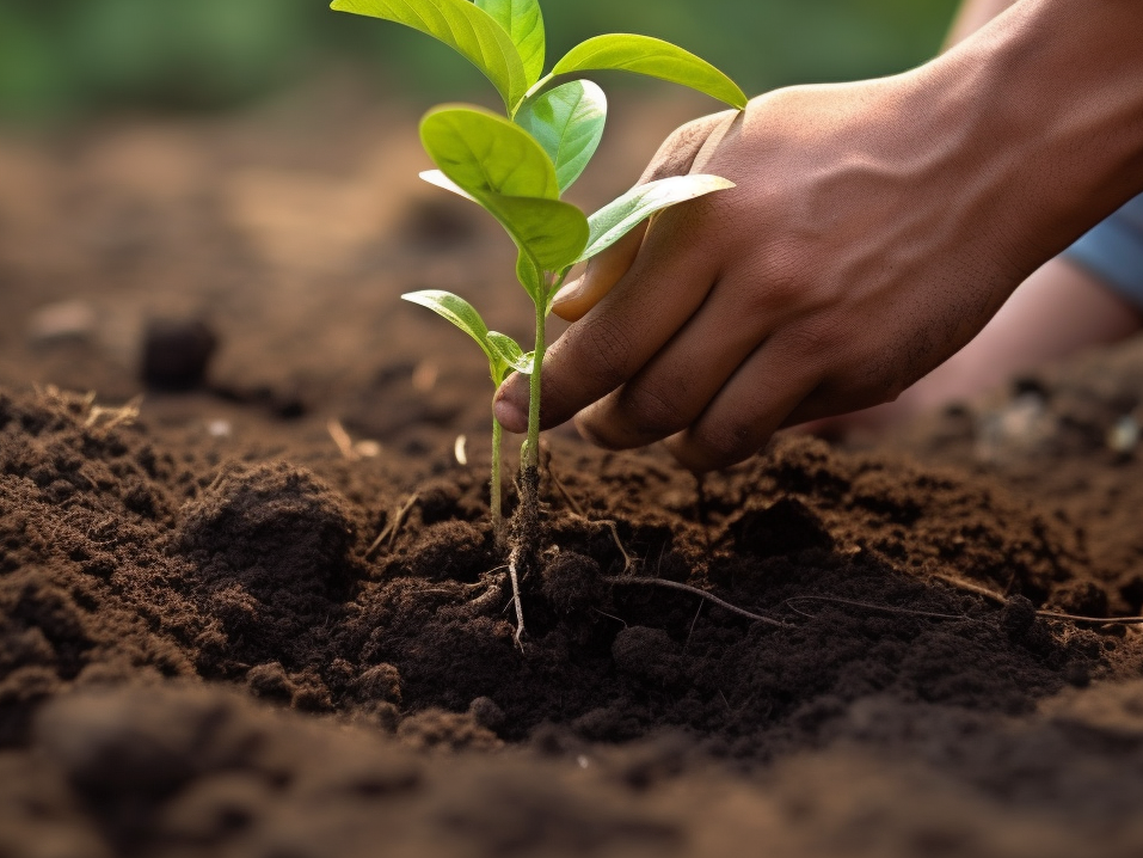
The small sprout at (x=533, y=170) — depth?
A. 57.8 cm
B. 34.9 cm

B. 34.9 cm

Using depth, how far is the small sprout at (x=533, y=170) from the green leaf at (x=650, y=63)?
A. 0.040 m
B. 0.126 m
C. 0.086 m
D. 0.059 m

D. 0.059 m

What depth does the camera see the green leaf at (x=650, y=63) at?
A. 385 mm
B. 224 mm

A. 385 mm

